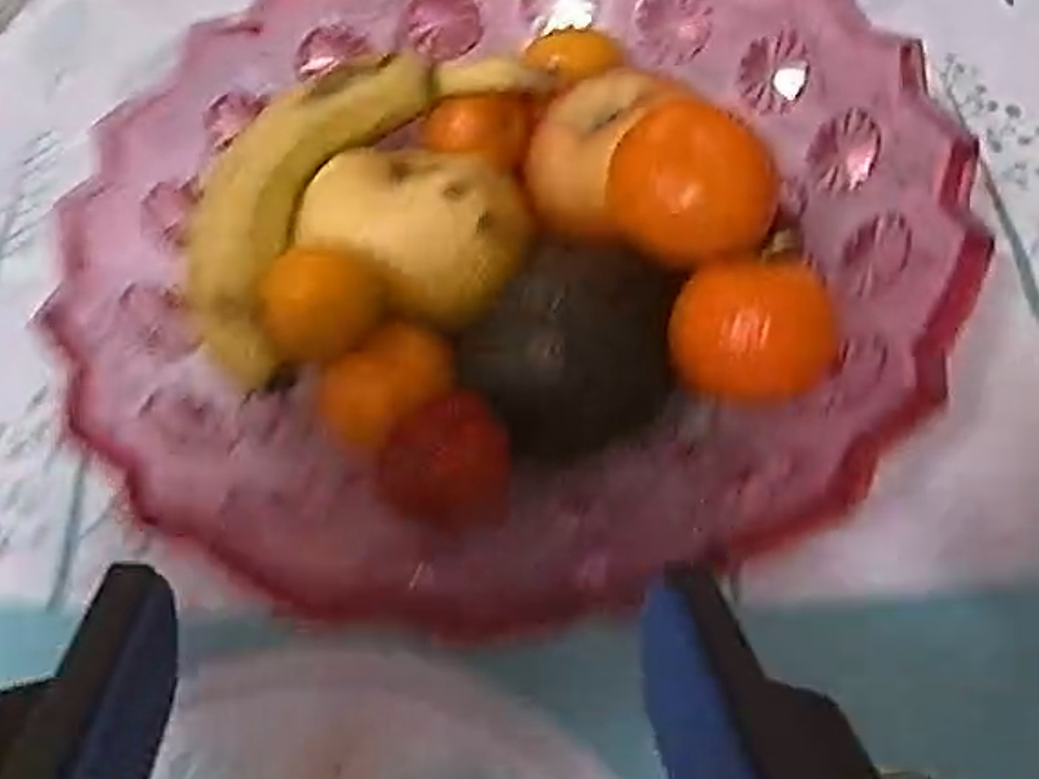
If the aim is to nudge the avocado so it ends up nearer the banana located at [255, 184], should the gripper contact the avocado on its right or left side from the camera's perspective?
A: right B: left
A
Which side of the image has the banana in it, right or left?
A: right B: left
B
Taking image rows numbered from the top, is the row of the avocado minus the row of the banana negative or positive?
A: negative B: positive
B
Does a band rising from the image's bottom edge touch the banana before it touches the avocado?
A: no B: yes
A
